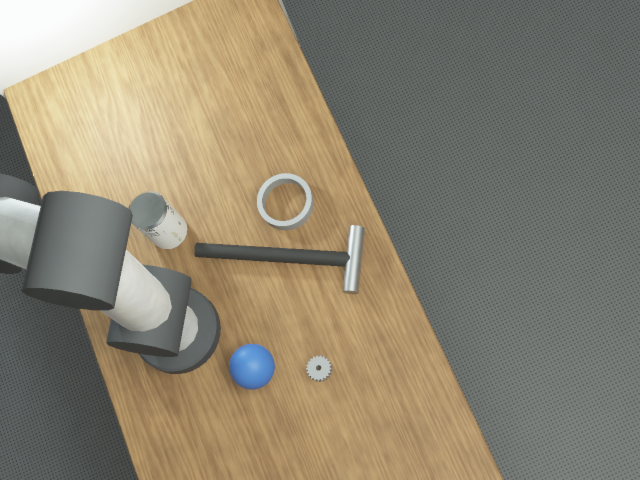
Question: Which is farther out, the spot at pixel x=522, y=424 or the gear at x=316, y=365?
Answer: spot at pixel x=522, y=424

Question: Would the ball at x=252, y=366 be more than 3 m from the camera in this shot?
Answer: No.

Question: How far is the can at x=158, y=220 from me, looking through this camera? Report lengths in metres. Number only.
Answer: 1.65

